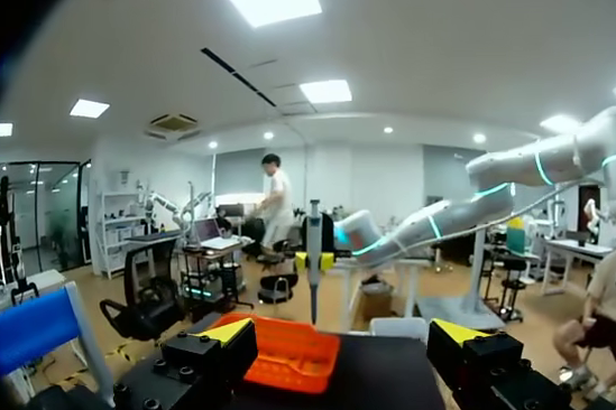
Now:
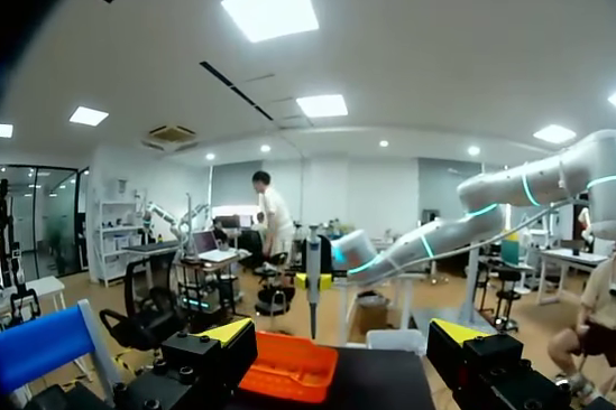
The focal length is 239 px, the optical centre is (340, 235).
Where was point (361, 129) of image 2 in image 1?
[365, 115]
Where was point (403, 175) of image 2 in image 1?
[407, 161]
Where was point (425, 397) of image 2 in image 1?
[431, 386]
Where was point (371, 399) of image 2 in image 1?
[375, 389]
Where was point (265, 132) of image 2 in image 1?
[268, 119]
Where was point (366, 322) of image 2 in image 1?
[370, 309]
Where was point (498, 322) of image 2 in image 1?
[503, 311]
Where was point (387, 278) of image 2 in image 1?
[392, 262]
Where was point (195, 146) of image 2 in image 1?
[198, 134]
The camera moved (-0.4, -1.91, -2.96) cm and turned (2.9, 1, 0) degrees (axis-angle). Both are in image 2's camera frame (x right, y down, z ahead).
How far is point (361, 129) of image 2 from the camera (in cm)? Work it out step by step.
Match in image 1: (365, 115)
Lens distortion: too large to triangulate
Depth by eye ≈ 356.2 cm
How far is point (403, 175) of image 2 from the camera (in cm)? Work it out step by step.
Match in image 1: (407, 161)
Lens distortion: small
Without the rotation = (407, 161) rotated by (-2.9, -1, 0) degrees = (402, 174)
Parallax in x = 402 - 403 = -1 px, too small to triangulate
Depth by eye ≈ 512.5 cm
